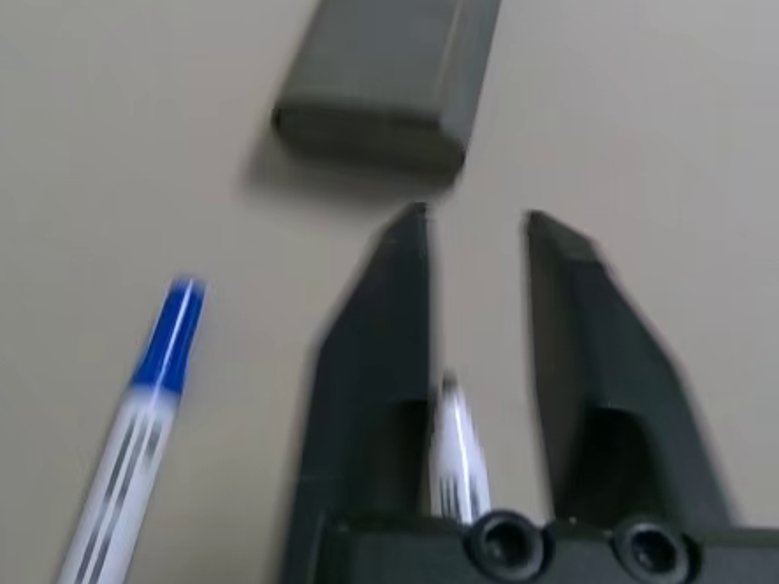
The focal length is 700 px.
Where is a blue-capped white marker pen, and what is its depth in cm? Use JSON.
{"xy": [136, 444], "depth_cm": 17.6}
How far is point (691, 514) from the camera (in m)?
0.070
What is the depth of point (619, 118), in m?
0.231
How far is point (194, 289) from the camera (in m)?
0.195
